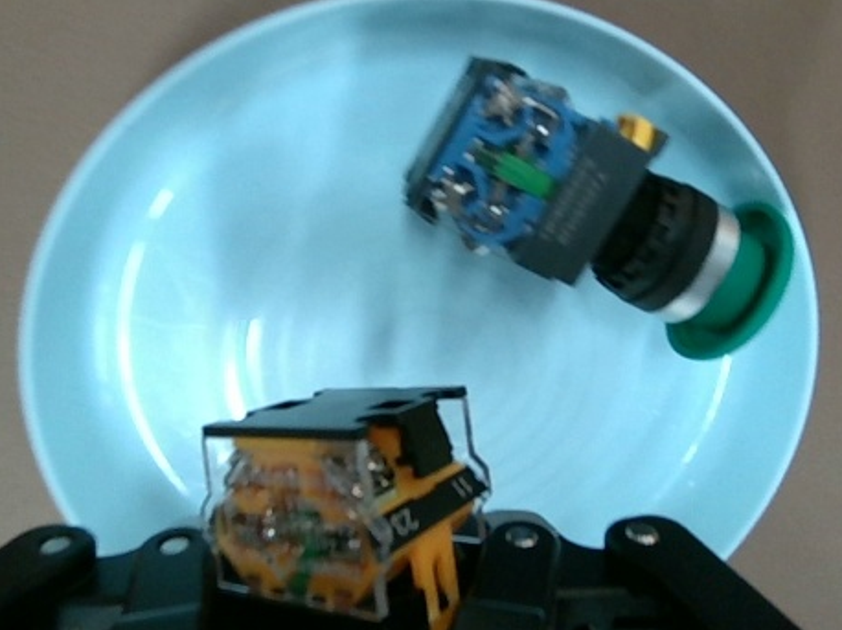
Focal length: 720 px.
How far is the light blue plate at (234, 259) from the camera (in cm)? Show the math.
Physical size: about 17.0 cm
Opposite edges: (32, 268), (812, 273)
Size in pixels = sqrt((812 - 32)^2 + (273 - 268)^2) = 780 px
Distance = focal length * physical size / size in pixels = 720 * 17.0 / 780 = 15.7 cm
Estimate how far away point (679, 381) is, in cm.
18.7
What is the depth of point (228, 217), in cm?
17.0
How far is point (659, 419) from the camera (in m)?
0.191
